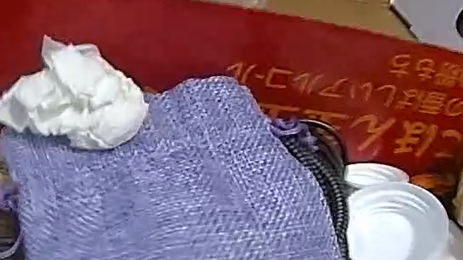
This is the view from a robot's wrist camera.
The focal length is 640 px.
Input: Would a gripper entering from the right border of the photo reach the red cardboard box at column 331, row 55 sooner than one entering from the left border?
Output: Yes.
Input: If a crop mistakenly cut the part of the red cardboard box at column 331, row 55 out of the photo, which half was kept, right or left?
Output: Left.
Input: To slide the tissue at column 80, row 97 horizontally in the image until it touches the purple cloth pouch at column 170, row 233, which way does the tissue at column 80, row 97 move, right or left?
Output: Right.
Input: In the camera image, which way should you not move to go from the purple cloth pouch at column 170, row 233 toward the tissue at column 80, row 97, left or right?
Output: Right.
